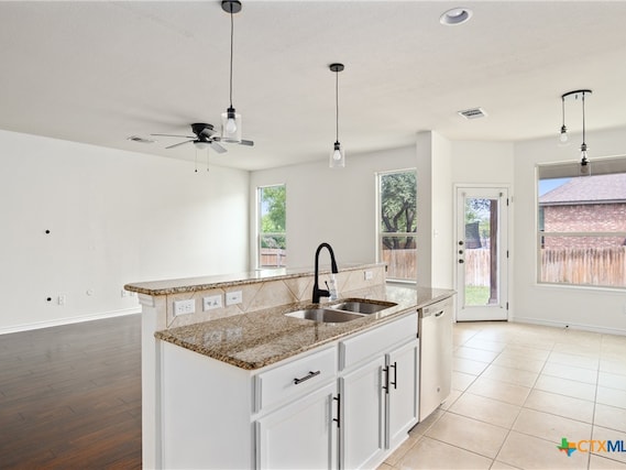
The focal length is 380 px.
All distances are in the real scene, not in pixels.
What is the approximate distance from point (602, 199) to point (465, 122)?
2.22m

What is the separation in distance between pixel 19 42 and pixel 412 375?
3.45 metres

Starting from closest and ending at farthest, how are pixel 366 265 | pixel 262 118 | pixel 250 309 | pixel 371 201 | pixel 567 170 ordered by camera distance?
pixel 250 309 → pixel 366 265 → pixel 262 118 → pixel 567 170 → pixel 371 201

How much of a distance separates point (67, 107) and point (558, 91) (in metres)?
4.89

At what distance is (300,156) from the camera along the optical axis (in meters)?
6.68

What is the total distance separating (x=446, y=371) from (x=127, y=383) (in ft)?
8.78

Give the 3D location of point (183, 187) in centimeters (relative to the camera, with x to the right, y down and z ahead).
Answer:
(-240, -87, 687)

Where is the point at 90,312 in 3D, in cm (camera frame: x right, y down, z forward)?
(-338, 117, 562)

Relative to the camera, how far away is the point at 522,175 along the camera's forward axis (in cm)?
562

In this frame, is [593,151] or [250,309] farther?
[593,151]

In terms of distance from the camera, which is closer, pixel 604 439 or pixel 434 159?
pixel 604 439

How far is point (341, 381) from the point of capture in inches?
70.5

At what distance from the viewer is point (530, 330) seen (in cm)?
517

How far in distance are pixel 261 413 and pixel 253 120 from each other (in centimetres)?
370

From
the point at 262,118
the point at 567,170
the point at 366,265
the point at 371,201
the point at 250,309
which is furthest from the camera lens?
the point at 371,201

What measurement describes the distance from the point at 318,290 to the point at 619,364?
3.42 m

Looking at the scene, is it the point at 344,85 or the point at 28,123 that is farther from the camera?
the point at 28,123

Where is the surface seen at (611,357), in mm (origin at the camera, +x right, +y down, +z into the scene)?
(3118, 1280, 4073)

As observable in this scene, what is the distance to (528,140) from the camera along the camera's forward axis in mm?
5513

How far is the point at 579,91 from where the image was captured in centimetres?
359

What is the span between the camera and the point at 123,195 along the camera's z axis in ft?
19.8

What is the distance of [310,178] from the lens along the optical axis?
23.7ft

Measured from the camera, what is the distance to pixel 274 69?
10.00ft
